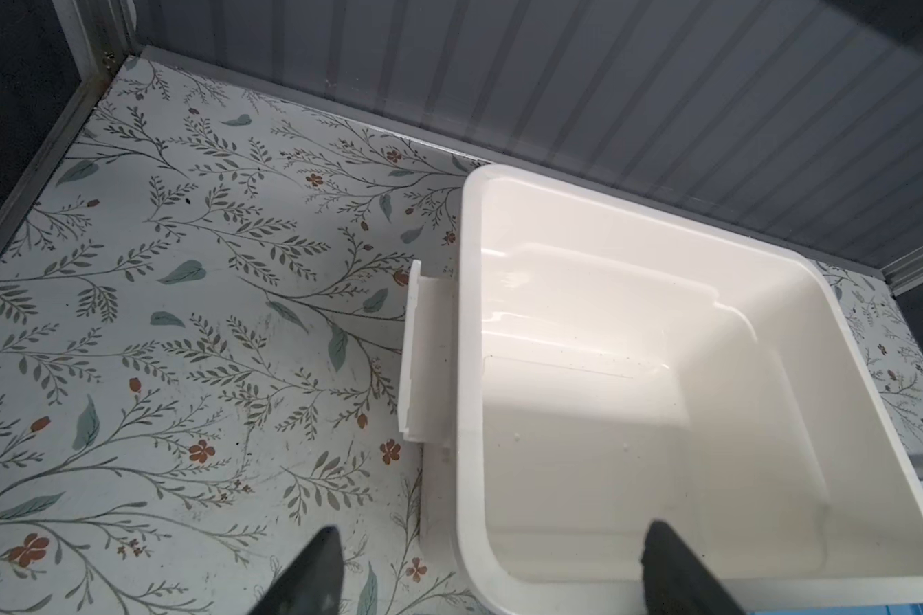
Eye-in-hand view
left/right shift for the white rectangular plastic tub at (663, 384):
Right 18.7 centimetres.
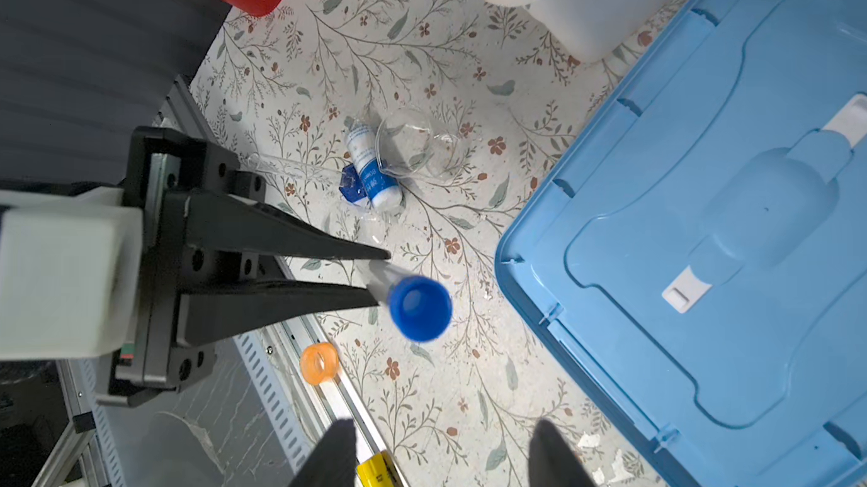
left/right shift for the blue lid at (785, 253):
Right 22.2 centimetres.
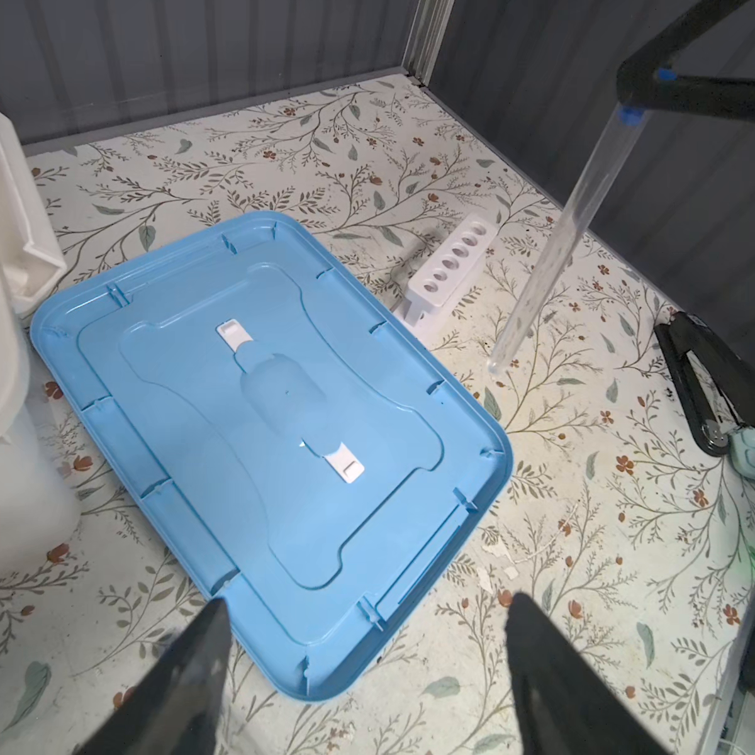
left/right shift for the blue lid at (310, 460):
Left 4.0 centimetres.
